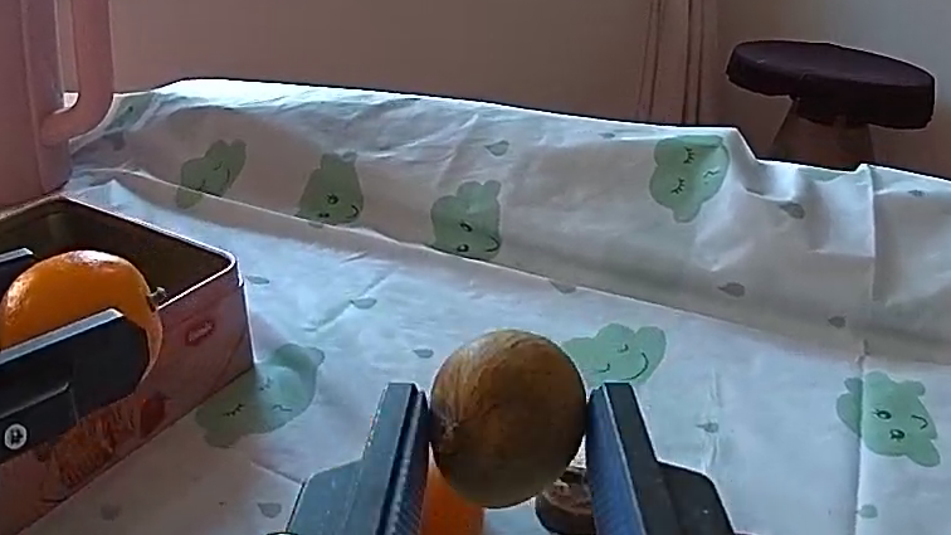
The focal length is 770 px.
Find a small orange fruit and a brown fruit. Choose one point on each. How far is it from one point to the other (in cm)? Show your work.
Small orange fruit: at (74, 285), depth: about 14.9 cm
Brown fruit: at (507, 398), depth: about 11.3 cm
Offset in the image plane: about 9.4 cm
Depth offset = 14.9 - 11.3 = 3.6 cm
Total distance = sqrt(offset in the image plane^2 + depth offset^2) = sqrt(9.4^2 + 3.6^2) = 10.1 cm
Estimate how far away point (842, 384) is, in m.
0.309
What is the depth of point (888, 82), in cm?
178.7
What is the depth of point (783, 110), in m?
2.222
